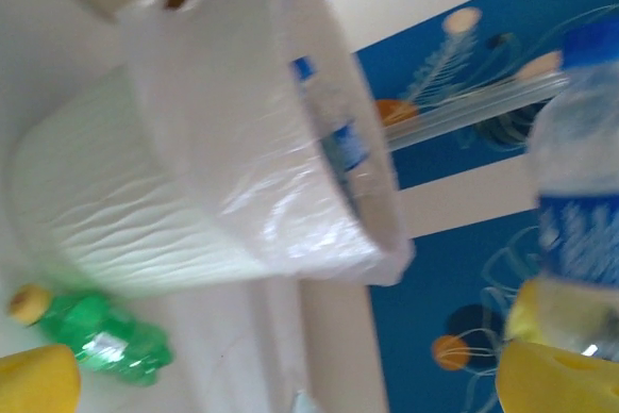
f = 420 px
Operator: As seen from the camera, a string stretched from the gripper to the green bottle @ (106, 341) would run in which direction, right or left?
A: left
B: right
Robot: A
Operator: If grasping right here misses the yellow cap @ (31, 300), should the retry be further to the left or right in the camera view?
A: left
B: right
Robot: A
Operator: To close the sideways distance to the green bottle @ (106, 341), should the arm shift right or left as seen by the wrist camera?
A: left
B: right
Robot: A
